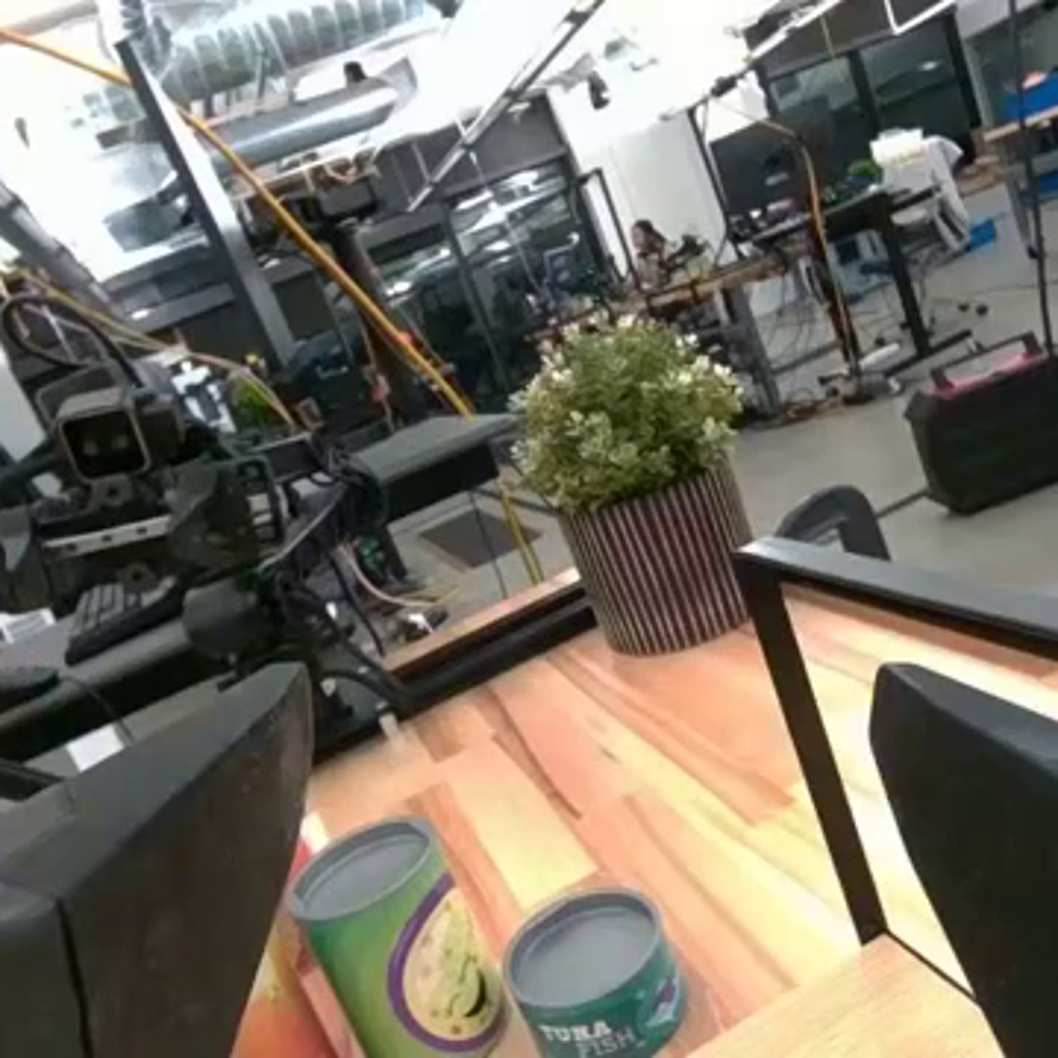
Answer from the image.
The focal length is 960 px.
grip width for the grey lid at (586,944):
2.5 inches
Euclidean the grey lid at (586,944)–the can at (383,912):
3.2 inches
